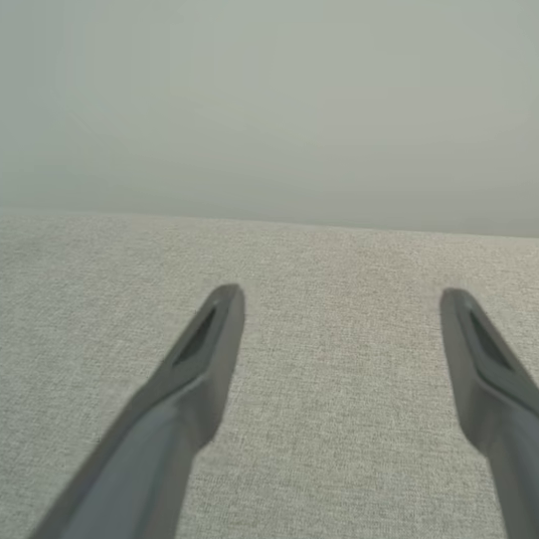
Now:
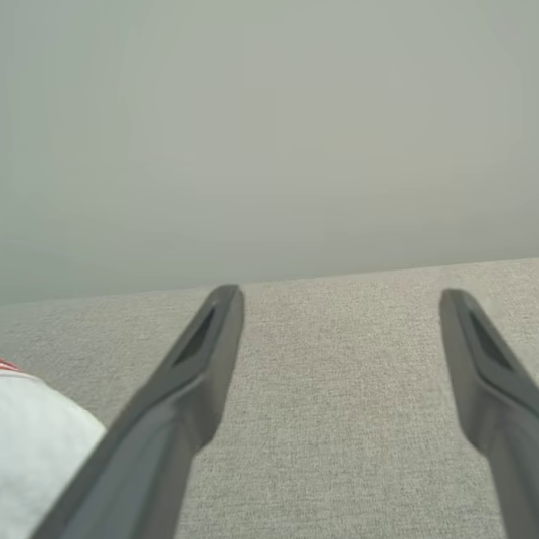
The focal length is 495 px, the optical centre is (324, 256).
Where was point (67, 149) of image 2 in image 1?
[189, 73]
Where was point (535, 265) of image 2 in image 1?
out of view
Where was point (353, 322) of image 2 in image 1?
[465, 279]
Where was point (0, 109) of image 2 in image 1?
[132, 25]
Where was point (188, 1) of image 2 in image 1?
out of view
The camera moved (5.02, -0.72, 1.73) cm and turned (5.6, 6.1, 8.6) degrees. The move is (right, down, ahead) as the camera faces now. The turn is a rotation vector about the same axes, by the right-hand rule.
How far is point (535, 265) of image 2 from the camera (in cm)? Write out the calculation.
Same point in image 1: out of view, so can't triangulate
Depth ≈ 43.9 cm
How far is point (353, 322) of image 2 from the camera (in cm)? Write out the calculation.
Same point in image 1: (465, 279)
Lens distortion: small
Corrected for the turn = (465, 279) rotated by (-5.6, -6.1, -8.6) degrees = (416, 309)
Parallax in x = 416 − 353 = 63 px
Pixels from centre = 416 − 324 = 92 px
Depth = (focal length × move right − pixels from centre × move ahead) / parallax = (495 × 5.02 − 92 × 1.73) / 63 = (2484.9 − 159.16) / 63 = 2325.74 / 63 = 36.9 cm
